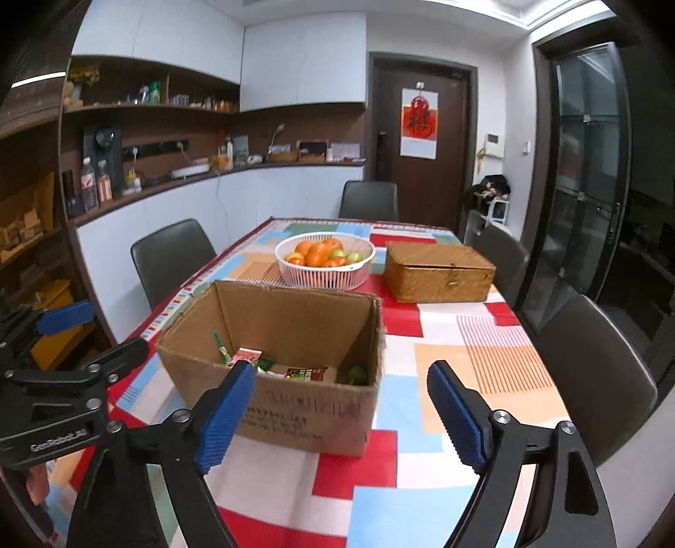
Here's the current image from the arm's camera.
Operator: Where along the depth axis is the spot at 254,218, counting from the camera? Use m. Roughly is fine.
Robot: 2.0 m
Operator: What distance separates the spot at 211,221 from the camera? Use m. Roughly is fine.
Robot: 1.4 m
Operator: what depth is the spot at 543,194 at
Use m. Roughly is fine.
Robot: 1.3 m
Operator: Can you tell if the spot at 213,210 is closer to the camera than the spot at 474,230? (Y/N)
Robot: Y
Operator: What is the depth value of the spot at 373,270? Use m. Roughly is fine.
Robot: 0.7 m
Operator: Depth estimate for the spot at 343,275, please. Use m. Roughly is fine.
Robot: 0.6 m
Operator: Estimate the true distance between the spot at 343,275 and the spot at 254,218. Use m. Roughly is fine.
Robot: 1.7 m
